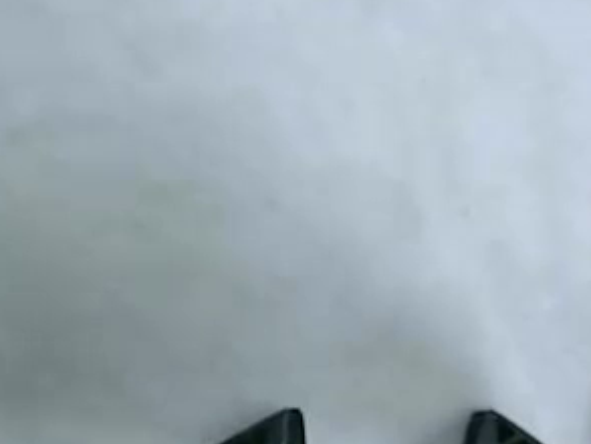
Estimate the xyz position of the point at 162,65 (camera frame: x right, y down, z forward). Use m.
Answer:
(-0.015, -0.017, 0.106)

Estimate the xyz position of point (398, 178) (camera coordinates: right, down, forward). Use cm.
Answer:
(1.2, -0.5, 10.7)

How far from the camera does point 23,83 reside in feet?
0.356

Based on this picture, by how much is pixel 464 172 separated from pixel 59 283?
0.053m

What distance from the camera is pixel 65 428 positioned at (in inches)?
4.93

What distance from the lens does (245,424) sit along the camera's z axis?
121mm

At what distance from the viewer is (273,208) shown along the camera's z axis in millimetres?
110

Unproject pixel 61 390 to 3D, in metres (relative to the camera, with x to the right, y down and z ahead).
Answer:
(-0.031, 0.023, 0.123)

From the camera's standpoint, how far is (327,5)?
0.331 ft

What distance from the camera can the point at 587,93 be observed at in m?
0.100

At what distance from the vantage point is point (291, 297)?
114 mm

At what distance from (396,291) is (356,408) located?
18mm

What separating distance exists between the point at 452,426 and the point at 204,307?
3.6 centimetres

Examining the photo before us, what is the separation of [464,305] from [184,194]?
1.45 inches

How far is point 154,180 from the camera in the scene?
0.111 meters

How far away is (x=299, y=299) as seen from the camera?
0.373ft

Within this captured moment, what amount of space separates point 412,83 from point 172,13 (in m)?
0.027

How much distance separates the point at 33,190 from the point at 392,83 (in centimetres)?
4.5
